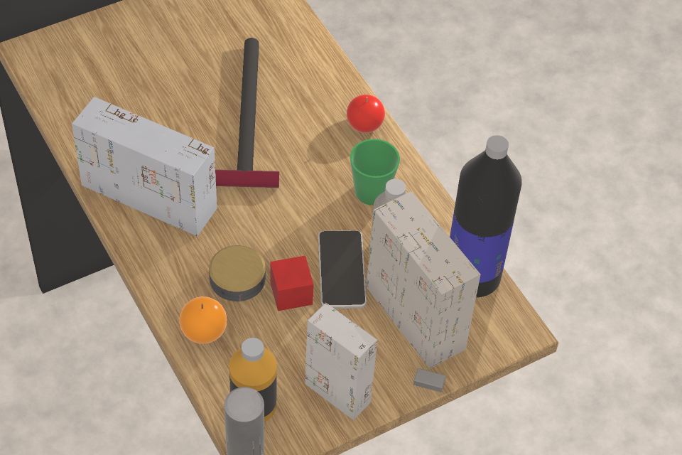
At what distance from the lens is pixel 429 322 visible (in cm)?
210.8

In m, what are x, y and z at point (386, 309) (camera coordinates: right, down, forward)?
(0.069, 0.123, 2.231)

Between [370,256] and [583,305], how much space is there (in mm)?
1087

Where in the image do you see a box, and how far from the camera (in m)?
(421, 279), 2.066 m

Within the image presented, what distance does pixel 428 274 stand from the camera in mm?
2047

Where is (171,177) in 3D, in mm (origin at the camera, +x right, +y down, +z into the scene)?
(-252, -75, 2221)

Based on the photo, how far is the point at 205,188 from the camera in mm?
2261

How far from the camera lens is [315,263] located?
229.0cm

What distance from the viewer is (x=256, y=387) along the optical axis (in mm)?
2036

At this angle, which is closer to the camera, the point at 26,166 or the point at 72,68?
the point at 72,68

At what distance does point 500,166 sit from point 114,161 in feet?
1.977

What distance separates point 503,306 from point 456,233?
159mm

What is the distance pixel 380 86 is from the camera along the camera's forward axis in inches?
138.55

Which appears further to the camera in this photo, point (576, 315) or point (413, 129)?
point (413, 129)

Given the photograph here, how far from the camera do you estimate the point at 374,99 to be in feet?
7.944

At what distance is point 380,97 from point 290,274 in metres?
1.353

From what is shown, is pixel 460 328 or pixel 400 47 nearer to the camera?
pixel 460 328

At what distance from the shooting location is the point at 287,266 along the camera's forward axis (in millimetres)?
2218
